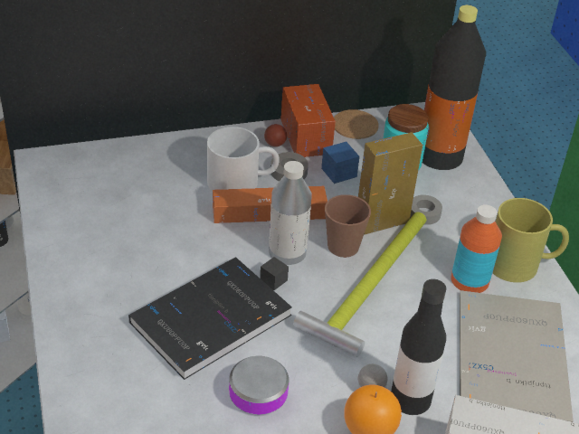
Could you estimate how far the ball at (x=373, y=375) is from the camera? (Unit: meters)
1.42

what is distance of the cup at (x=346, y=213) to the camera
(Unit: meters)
1.67

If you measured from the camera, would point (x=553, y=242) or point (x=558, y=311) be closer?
point (x=558, y=311)

